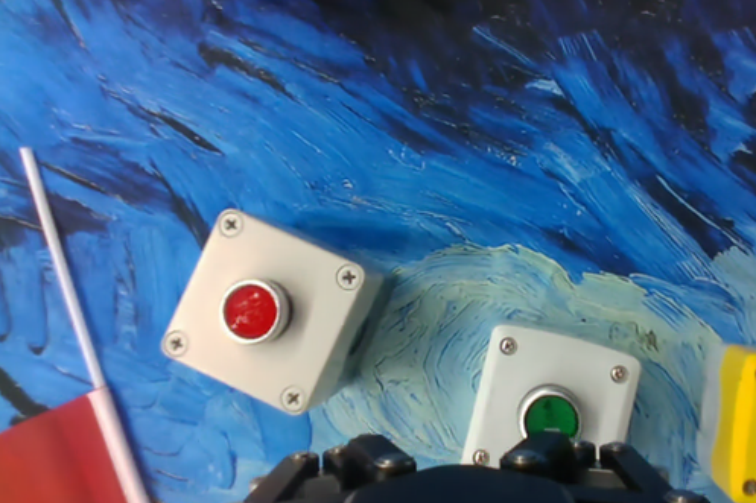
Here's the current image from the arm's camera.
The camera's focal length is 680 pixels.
[request] gripper aperture needed for the small red button?
[reply] 2.5 cm
[request] what is distance of the small red button to the camera
A: 30.0 cm B: 18.6 cm C: 11.5 cm D: 48.6 cm
[reply] A
